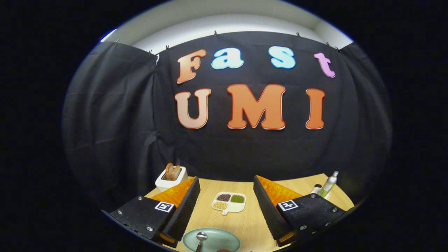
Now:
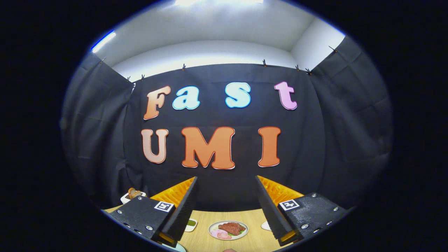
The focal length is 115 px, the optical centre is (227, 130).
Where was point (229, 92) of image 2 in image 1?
[273, 53]
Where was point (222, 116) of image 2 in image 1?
[270, 75]
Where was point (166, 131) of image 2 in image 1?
[207, 91]
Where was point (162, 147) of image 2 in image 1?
[203, 108]
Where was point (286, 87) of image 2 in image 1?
[324, 58]
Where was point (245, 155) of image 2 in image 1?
[294, 116]
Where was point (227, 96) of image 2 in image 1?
[272, 57]
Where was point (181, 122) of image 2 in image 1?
[224, 81]
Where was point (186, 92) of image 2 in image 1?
[225, 53]
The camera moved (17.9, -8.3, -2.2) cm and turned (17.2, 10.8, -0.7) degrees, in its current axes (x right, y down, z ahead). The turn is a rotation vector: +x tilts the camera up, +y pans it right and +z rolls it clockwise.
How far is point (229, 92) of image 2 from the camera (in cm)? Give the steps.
Match in image 1: (273, 53)
Lens distortion: too large to triangulate
Depth: about 76.8 cm
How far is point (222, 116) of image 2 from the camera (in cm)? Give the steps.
Match in image 1: (270, 75)
Lens distortion: too large to triangulate
Depth: about 75.0 cm
